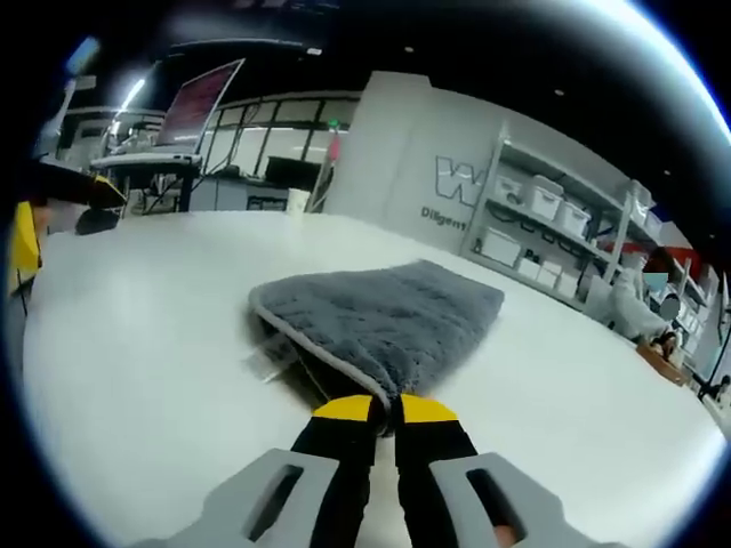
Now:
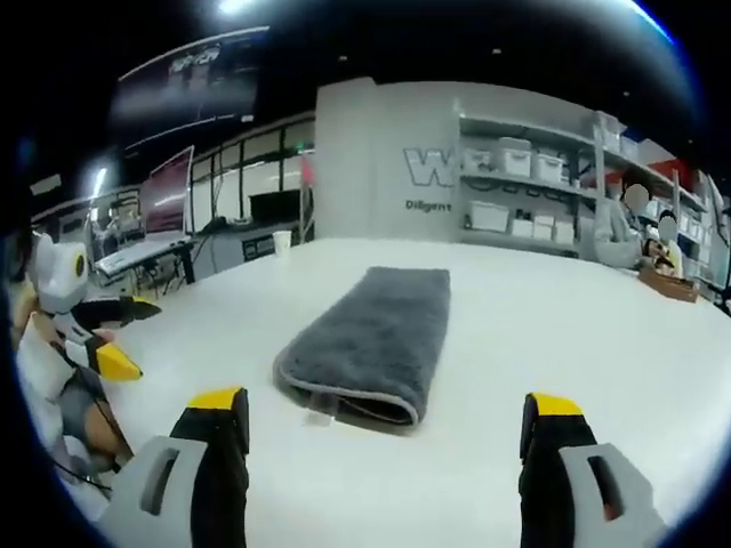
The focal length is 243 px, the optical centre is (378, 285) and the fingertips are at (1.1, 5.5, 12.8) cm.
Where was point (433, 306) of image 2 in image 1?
[470, 314]
